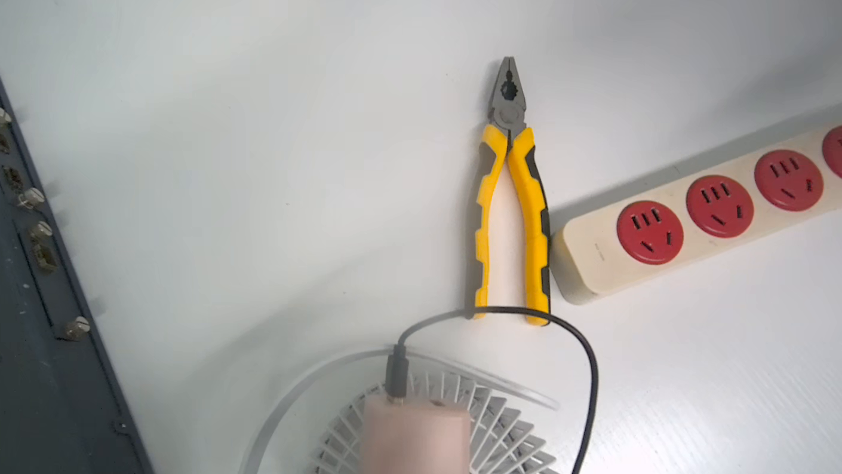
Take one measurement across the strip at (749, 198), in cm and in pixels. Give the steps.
True span ≈ 4.7 cm
Edge pixels: (734, 158), (763, 236)
Span in pixels = √((763 − 734)² + (236 − 158)²) = 83 px
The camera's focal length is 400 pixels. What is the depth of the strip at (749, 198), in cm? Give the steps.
Distance from the camera = focal length × true span / span in pixels = 400 × 4.7 / 83 = 22.7 cm
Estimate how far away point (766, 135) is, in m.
0.276
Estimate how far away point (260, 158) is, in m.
0.290
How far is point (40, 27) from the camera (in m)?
0.328
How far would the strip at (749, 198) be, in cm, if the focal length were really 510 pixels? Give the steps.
Distance from the camera = focal length × true span / span in pixels = 510 × 4.7 / 83 = 28.9 cm
